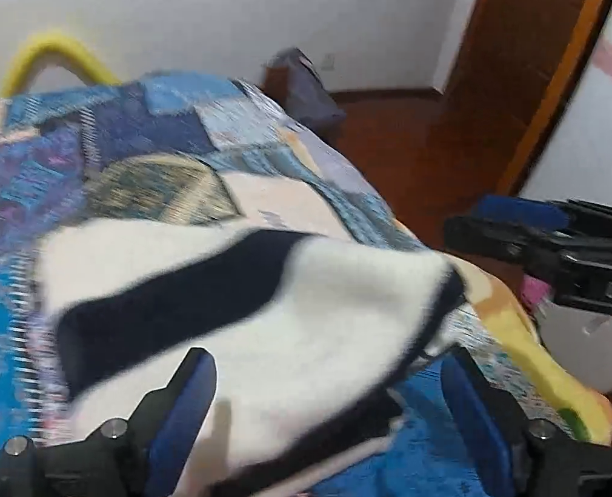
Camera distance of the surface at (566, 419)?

0.28 m

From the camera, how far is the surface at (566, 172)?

1.02 m

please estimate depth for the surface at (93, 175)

0.44 m

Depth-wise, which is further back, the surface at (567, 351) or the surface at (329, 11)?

the surface at (329, 11)

